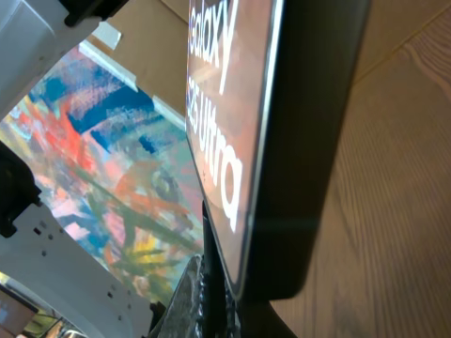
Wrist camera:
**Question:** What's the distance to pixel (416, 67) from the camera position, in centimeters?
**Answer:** It's 53.2 cm away.

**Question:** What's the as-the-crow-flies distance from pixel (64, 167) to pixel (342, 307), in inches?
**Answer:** It's about 38.7 in.

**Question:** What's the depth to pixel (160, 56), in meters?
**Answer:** The depth is 0.733 m.

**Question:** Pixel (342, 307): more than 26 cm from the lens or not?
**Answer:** Yes.

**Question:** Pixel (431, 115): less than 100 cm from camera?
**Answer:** Yes.

